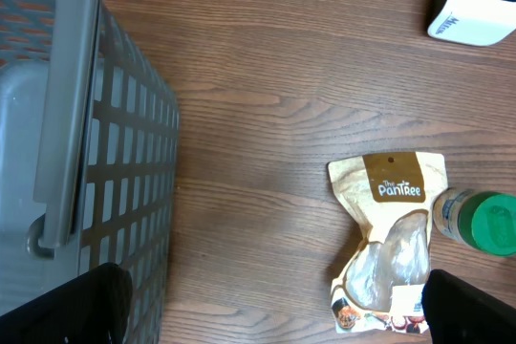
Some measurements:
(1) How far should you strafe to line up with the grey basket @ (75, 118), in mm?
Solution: left by 84 mm
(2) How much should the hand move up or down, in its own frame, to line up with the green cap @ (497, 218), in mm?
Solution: down by 112 mm
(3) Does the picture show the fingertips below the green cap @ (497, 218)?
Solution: yes
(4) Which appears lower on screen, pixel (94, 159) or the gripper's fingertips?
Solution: the gripper's fingertips
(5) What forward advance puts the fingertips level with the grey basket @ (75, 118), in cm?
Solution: 5.7 cm
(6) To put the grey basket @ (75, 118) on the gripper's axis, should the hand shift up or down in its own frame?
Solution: up
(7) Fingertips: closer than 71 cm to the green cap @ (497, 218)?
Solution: yes
